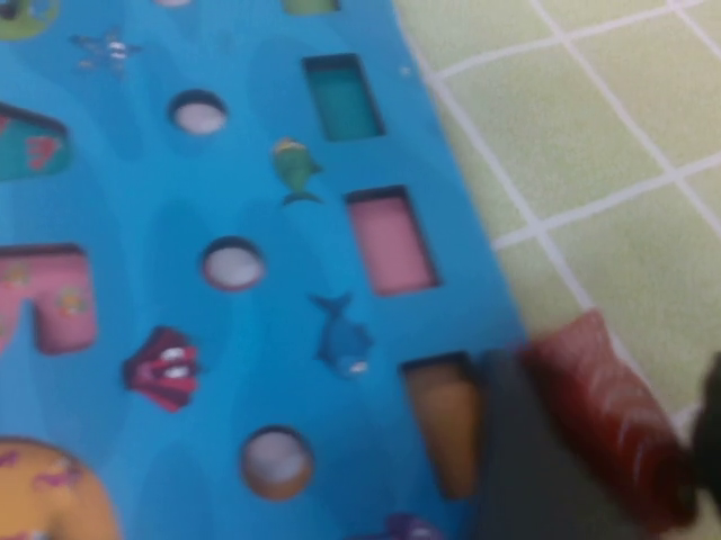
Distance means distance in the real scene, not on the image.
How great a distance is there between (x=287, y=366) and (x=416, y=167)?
0.181 feet

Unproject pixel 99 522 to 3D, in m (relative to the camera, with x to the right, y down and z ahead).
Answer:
(-0.039, 0.038, 0.107)

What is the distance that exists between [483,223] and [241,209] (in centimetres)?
5.3

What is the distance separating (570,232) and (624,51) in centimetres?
6.2

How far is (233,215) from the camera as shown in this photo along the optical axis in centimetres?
13.8

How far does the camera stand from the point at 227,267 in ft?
0.433

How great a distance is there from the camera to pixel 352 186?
0.476 feet

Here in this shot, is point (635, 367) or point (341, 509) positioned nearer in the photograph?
point (341, 509)

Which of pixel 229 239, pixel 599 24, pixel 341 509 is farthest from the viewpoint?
pixel 599 24

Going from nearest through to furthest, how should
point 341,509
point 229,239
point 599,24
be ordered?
point 341,509, point 229,239, point 599,24

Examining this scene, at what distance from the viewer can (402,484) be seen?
11.5cm

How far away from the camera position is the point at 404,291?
13.6 cm

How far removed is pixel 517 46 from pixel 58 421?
140 mm

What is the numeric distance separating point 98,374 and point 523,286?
0.085 m

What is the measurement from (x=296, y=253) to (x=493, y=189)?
50 millimetres

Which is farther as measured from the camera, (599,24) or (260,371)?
(599,24)

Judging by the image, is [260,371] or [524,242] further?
[524,242]

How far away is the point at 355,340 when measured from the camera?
0.417ft

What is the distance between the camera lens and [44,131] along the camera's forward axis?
0.143 metres

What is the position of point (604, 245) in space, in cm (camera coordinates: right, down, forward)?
(5.6, -0.7, 15.1)

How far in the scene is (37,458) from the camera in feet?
0.363

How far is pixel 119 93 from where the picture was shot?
0.490 feet

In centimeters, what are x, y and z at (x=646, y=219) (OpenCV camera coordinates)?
(6.7, -1.3, 15.6)
